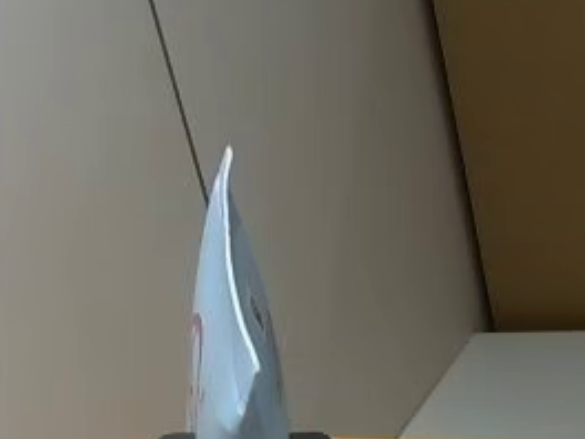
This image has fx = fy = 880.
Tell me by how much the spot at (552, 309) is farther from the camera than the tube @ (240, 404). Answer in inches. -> roughly 32.4in
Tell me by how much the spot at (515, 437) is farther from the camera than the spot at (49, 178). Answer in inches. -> roughly 12.2in
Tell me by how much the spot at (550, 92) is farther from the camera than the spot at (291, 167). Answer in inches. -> roughly 7.9in
